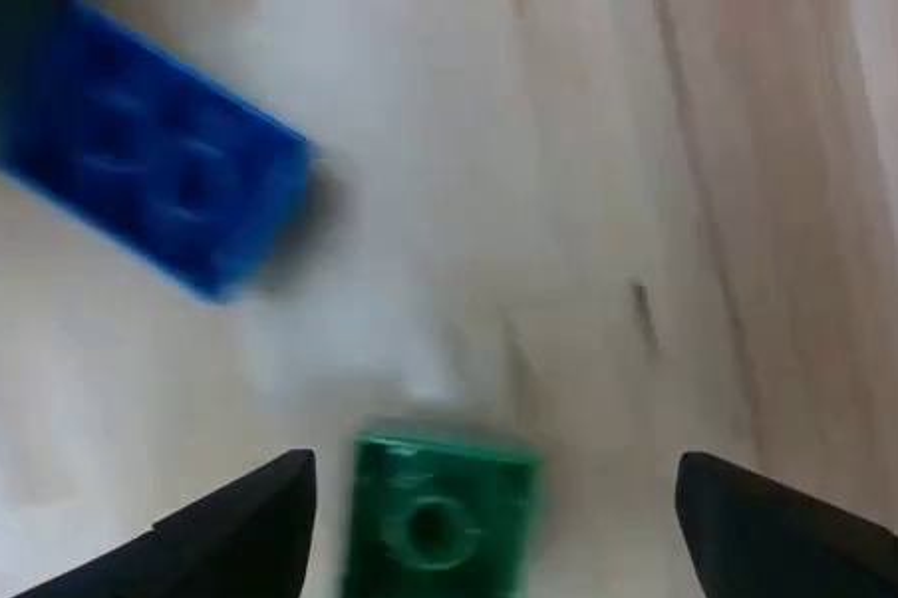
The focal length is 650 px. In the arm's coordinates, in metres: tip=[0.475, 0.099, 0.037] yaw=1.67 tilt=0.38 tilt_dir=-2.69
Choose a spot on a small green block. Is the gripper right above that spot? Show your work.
Small green block: pixel (444, 479)
Spot straight below the gripper: (500, 467)
Gap right in the picture ≈ -0.010 m
Gap up in the picture ≈ -0.002 m
Picture right, in the arm's axes = (cos(yaw), sin(yaw)) = (cos(1.67), sin(1.67)) = (-0.099, 0.995)
Picture up, in the arm's axes = (-sin(yaw), cos(yaw)) = (-0.995, -0.099)
Move = gap right * picture right + gap up * picture up = -0.010 * (-0.099, 0.995) + (-0.002) * (-0.995, -0.099) = (0.003, -0.010) m
Goal = tip + move = (0.475, 0.099) + (0.003, -0.010) = (0.478, 0.089) m
Distance to move = sqrt(0.003^2 + (-0.010)^2) = 0.010 m
Lined up (within 0.02 m)? 0.010 < 0.02, so yes
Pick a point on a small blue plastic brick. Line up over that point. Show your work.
Small blue plastic brick: pixel (136, 140)
Spot straight below the gripper: (500, 467)
Gap right in the picture ≈ -0.064 m
Gap up in the picture ≈ 0.059 m
Picture right, in the arm's axes = (cos(yaw), sin(yaw)) = (cos(1.67), sin(1.67)) = (-0.099, 0.995)
Picture up, in the arm's axes = (-sin(yaw), cos(yaw)) = (-0.995, -0.099)
Move = gap right * picture right + gap up * picture up = -0.064 * (-0.099, 0.995) + 0.059 * (-0.995, -0.099) = (-0.052, -0.070) m
Goal = tip + move = (0.475, 0.099) + (-0.052, -0.070) = (0.423, 0.029) m
Distance to move = sqrt((-0.052)^2 + (-0.070)^2) = 0.087 m
Lined up before the move (within 0.02 m)? 0.087 >= 0.02, so no
